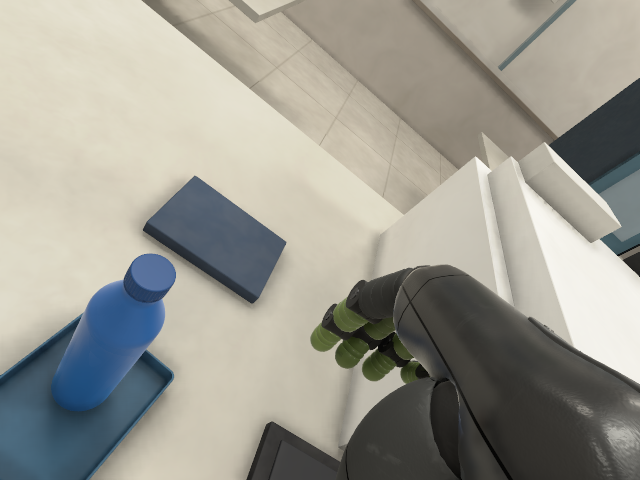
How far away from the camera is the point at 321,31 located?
3769 mm

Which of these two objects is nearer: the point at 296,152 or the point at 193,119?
the point at 193,119

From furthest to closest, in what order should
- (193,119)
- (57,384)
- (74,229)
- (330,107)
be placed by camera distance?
(330,107)
(193,119)
(74,229)
(57,384)

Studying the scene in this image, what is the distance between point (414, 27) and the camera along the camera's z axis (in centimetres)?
356.0

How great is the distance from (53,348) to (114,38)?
0.715 m

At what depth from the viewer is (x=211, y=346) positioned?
1.911ft

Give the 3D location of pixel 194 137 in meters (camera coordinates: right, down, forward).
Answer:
(-0.271, -0.221, 0.827)

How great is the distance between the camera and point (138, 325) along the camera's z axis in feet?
1.025

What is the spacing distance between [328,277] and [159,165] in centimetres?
40.5

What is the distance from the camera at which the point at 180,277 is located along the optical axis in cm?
61.7

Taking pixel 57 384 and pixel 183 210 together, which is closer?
pixel 57 384

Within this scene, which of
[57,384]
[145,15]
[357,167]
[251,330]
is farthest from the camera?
[357,167]

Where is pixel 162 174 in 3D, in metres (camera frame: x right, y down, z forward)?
(-0.295, -0.122, 0.715)

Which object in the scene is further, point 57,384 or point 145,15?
point 145,15

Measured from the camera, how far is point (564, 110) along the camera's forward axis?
3721mm

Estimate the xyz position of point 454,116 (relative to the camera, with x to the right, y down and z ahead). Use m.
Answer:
(1.389, -1.275, 3.951)

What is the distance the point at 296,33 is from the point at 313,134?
155.1 centimetres

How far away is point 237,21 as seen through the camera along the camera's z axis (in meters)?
3.043

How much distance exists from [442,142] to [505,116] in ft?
2.106

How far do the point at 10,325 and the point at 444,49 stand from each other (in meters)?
3.994

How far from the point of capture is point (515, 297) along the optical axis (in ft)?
1.766

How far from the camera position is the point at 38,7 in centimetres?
76.8

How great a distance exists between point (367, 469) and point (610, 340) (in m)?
0.559
